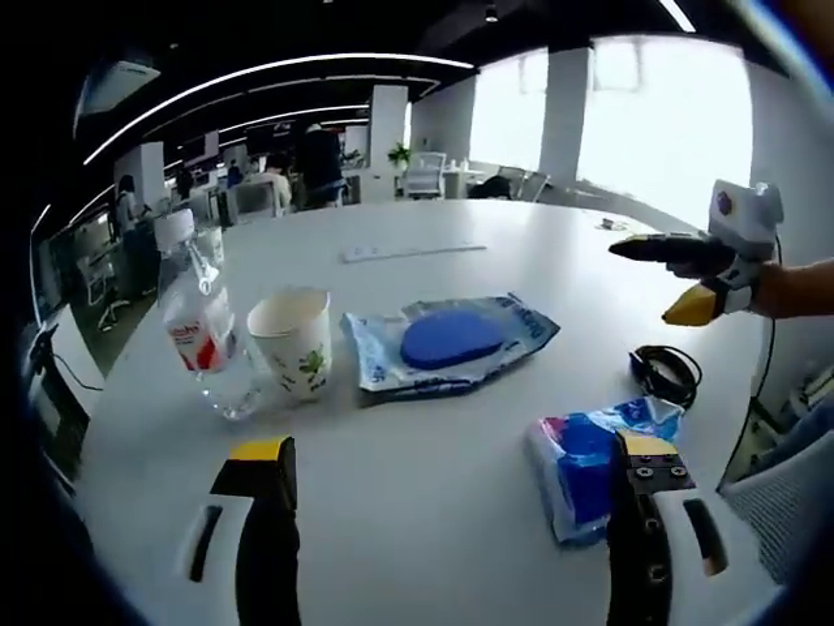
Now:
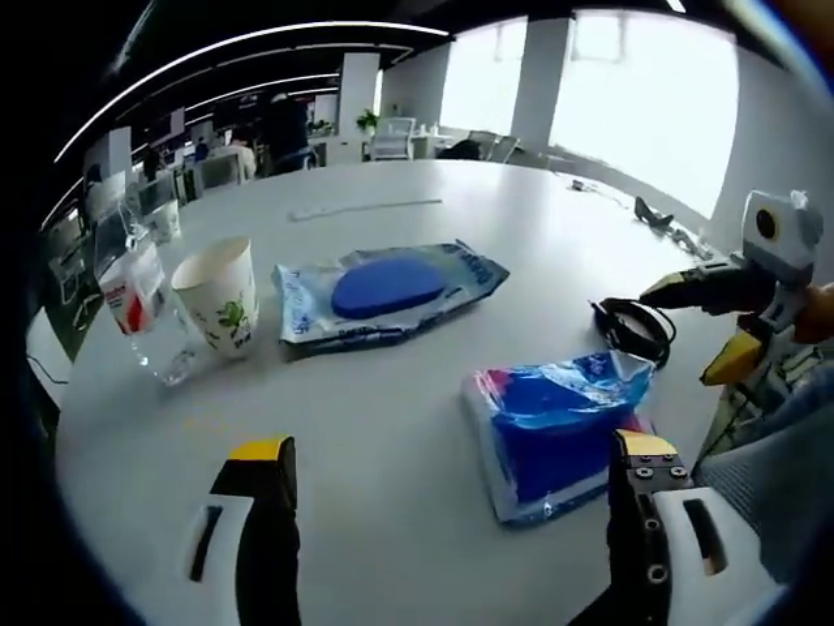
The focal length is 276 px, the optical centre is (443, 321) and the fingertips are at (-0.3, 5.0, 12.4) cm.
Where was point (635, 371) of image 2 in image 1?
[666, 414]
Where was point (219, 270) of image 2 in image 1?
[303, 323]
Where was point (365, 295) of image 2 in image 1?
[434, 347]
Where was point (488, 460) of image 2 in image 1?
[551, 494]
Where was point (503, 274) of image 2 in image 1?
[554, 329]
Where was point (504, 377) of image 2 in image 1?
[560, 423]
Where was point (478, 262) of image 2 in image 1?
[531, 317]
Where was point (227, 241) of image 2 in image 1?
[301, 290]
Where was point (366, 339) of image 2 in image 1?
[439, 389]
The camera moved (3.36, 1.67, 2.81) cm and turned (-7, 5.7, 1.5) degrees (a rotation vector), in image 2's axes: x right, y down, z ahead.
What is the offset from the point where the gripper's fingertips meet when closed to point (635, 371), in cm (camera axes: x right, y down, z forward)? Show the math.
In image 1: (666, 414)
Lens distortion: too large to triangulate
Estimated depth ≈ 16.9 cm
Right of the camera ≈ 14.4 cm
Down from the camera ≈ 3.7 cm
From the fingertips = (right, down, depth) - fingertips = (14.4, 3.7, 16.9) - (-0.3, 5.0, 12.4) = (14.7, -1.3, 4.5) cm
Between the fingers? no
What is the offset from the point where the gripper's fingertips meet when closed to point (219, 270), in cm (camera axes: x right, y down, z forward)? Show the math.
In image 1: (303, 323)
Lens distortion: too large to triangulate
Estimated depth ≈ 13.6 cm
Right of the camera ≈ -14.9 cm
Down from the camera ≈ -3.4 cm
From the fingertips = (right, down, depth) - fingertips = (-14.9, -3.4, 13.6) - (-0.3, 5.0, 12.4) = (-14.6, -8.4, 1.2) cm
Between the fingers? no
